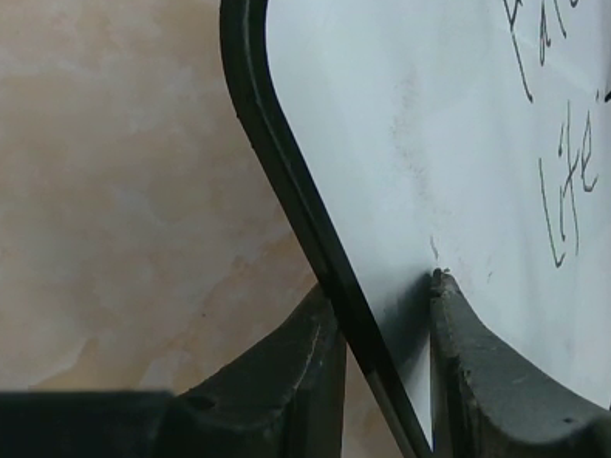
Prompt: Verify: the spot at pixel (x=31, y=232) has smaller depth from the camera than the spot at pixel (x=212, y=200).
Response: yep

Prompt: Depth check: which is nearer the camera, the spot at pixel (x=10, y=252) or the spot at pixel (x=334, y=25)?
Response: the spot at pixel (x=334, y=25)

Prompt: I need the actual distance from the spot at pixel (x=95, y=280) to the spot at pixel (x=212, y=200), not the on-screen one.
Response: approx. 64mm

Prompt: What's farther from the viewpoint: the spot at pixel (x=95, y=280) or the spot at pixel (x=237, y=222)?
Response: the spot at pixel (x=237, y=222)

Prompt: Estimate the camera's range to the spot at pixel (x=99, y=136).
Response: approx. 273mm

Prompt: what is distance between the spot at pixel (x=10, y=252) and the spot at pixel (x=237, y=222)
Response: approx. 93mm

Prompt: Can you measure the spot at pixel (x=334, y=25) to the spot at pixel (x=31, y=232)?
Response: approx. 179mm

